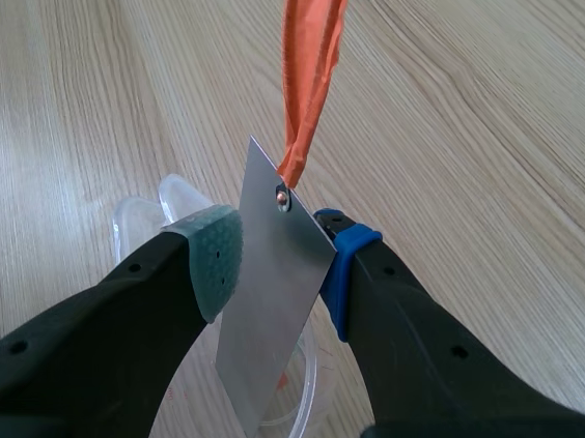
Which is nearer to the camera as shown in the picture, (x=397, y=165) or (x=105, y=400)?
(x=105, y=400)

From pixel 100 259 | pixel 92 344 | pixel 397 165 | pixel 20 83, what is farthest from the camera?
pixel 20 83

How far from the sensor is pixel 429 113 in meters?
0.246

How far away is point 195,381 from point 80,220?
15.0 cm

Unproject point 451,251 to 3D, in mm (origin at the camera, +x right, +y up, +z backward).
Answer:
(85, -17, -213)

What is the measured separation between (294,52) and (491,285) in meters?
0.158

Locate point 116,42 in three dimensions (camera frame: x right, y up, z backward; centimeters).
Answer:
(-15.5, 15.6, -36.0)

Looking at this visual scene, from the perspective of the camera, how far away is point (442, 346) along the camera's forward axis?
65 mm

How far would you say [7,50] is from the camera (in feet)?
1.328

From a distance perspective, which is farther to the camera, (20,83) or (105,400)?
(20,83)

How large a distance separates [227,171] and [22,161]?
0.620 ft

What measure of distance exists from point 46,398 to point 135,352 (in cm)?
2.3

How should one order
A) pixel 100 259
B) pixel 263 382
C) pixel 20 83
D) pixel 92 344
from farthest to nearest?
pixel 20 83, pixel 100 259, pixel 263 382, pixel 92 344

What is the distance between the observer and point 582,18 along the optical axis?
23.9 centimetres

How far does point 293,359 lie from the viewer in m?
0.218

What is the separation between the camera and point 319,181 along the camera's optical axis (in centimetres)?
25.1

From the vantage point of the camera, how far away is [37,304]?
10.99 inches

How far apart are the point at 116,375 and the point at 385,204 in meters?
0.182

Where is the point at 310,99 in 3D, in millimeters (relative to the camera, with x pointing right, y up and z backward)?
(5, 31, -104)

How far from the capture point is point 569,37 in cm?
23.7

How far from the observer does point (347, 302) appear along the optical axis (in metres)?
0.103

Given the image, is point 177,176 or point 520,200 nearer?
point 520,200
